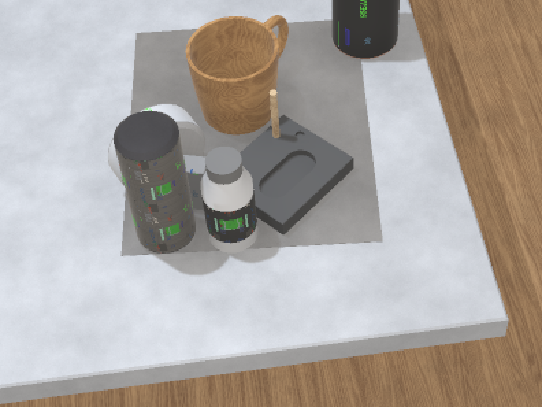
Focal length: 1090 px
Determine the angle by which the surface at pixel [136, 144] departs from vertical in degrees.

approximately 89 degrees

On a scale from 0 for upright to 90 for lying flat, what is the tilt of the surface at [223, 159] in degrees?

approximately 90 degrees

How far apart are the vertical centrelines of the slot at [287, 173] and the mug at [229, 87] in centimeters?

approximately 11 cm

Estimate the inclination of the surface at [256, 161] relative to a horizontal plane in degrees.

approximately 0 degrees

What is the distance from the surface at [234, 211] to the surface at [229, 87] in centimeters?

approximately 13 cm

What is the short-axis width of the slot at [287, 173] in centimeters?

approximately 3 cm

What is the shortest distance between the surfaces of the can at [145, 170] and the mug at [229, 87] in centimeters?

approximately 9 cm

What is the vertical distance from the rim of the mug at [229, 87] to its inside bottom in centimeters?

approximately 7 cm

